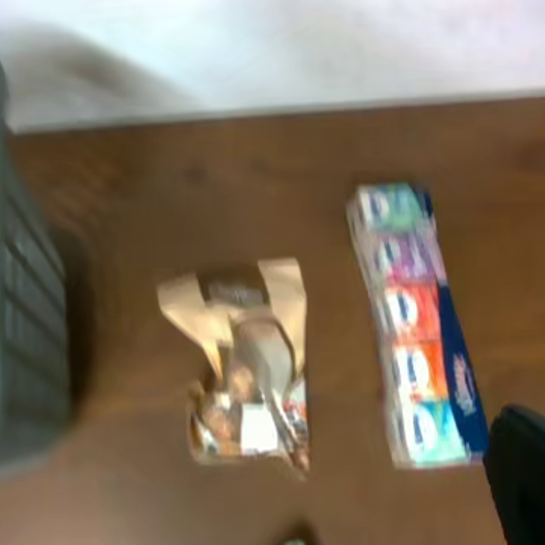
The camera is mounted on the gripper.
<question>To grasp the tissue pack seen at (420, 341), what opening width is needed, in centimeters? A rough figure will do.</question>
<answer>7 centimeters</answer>
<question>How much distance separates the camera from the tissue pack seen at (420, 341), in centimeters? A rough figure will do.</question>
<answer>44 centimeters</answer>
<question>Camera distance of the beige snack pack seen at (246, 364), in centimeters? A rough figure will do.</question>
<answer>45 centimeters</answer>
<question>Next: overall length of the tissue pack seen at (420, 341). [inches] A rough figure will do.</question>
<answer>11 inches</answer>
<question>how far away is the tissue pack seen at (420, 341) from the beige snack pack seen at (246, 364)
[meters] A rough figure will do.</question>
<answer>0.16 meters</answer>
